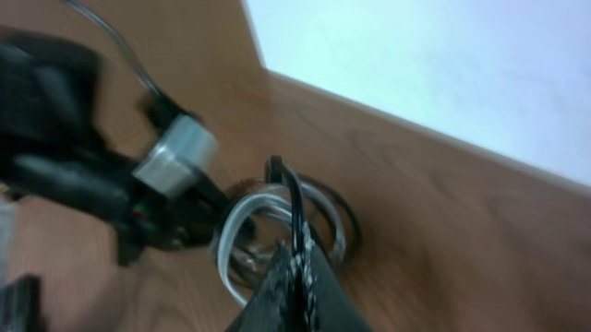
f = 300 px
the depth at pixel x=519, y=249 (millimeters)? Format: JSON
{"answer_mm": 378}
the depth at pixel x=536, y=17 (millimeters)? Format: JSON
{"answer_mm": 363}
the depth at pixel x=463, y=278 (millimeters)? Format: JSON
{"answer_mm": 368}
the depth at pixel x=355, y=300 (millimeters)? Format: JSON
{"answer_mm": 380}
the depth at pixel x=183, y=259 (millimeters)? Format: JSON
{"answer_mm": 494}
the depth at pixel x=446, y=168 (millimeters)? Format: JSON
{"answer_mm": 506}
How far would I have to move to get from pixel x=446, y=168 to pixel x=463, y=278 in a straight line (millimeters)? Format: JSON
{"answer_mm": 200}
